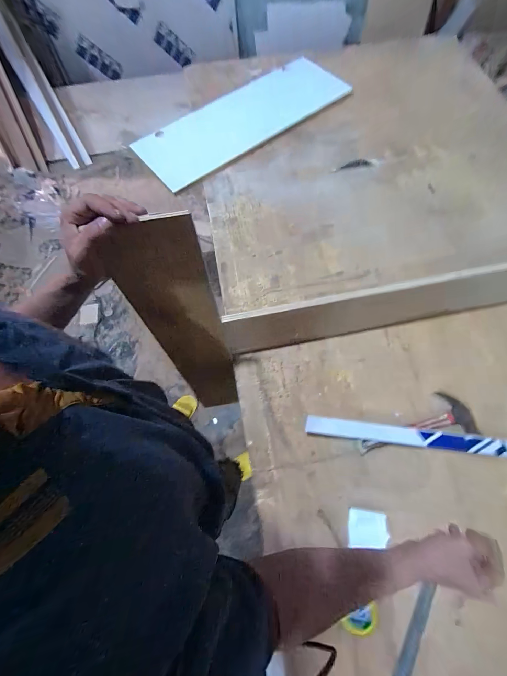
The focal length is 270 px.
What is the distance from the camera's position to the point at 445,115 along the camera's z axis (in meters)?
0.989

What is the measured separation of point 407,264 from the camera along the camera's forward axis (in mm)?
790

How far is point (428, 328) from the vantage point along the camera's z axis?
687mm

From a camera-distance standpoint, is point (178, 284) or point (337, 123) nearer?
point (178, 284)

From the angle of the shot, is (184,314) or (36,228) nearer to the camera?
(184,314)

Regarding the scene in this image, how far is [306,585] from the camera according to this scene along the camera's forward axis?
35.9 centimetres

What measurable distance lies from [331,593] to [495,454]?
1.614 feet

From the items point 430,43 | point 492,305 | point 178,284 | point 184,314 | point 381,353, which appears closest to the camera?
point 178,284

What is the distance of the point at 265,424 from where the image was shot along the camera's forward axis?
2.067 feet

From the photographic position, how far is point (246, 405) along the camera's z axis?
2.117ft

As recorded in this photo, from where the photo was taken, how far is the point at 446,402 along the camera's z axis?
64.9cm

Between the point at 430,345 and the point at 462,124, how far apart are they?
3.019 feet

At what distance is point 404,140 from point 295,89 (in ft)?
1.614

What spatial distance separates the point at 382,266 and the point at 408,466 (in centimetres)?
53.0

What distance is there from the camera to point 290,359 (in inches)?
27.31

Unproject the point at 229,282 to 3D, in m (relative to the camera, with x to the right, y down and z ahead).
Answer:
(-0.070, -0.160, 0.783)

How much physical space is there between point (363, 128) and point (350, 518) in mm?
1278

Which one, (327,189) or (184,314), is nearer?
(184,314)

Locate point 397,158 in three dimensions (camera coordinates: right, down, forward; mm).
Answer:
(524, -652, 987)

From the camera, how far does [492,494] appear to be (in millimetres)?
585

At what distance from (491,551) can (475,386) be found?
1.265ft

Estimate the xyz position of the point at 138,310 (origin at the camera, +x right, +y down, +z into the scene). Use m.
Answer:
(-0.202, -0.048, 0.474)

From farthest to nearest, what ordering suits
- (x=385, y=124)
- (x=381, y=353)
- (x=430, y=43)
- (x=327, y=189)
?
(x=430, y=43)
(x=385, y=124)
(x=327, y=189)
(x=381, y=353)
